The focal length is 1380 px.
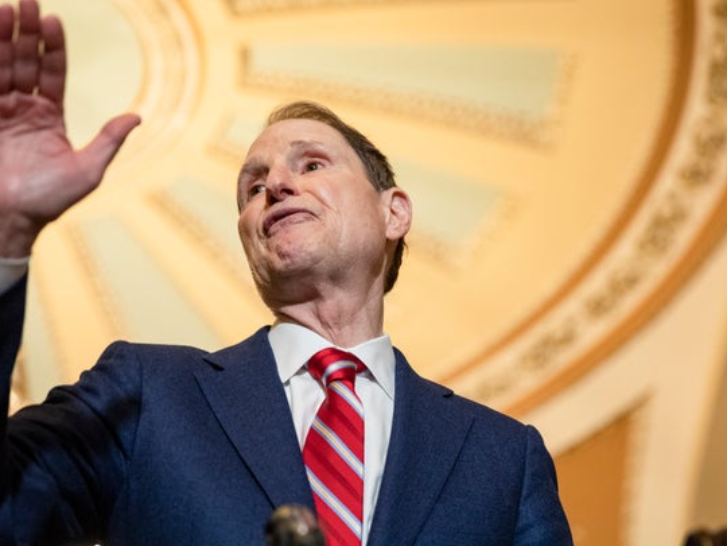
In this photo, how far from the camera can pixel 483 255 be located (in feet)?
23.0

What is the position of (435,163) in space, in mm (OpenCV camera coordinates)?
(352, -533, 6758)

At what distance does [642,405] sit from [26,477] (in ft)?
18.6

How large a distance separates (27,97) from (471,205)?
216 inches

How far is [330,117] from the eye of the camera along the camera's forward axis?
226 centimetres

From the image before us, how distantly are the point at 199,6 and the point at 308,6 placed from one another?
49 centimetres

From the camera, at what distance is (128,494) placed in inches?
65.8

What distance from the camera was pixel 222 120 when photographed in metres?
6.88

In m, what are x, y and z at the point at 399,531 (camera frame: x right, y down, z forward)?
(0.04, 0.31, 1.64)

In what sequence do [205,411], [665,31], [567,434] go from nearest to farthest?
[205,411]
[665,31]
[567,434]

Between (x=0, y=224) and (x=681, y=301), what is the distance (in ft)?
18.2

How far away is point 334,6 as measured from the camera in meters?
6.17

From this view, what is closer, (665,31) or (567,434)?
(665,31)

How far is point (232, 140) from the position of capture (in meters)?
6.99

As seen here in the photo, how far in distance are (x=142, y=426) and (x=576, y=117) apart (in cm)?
498

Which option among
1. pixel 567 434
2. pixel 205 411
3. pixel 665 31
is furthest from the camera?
pixel 567 434

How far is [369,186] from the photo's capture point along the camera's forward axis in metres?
2.17

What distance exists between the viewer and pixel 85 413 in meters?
1.67

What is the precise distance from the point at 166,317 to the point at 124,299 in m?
0.25

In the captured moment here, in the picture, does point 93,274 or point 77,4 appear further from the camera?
point 93,274

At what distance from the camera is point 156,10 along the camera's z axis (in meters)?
6.18

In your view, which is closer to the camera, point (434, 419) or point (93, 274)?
point (434, 419)

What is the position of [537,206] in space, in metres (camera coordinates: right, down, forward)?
(0.85, -0.32, 6.74)
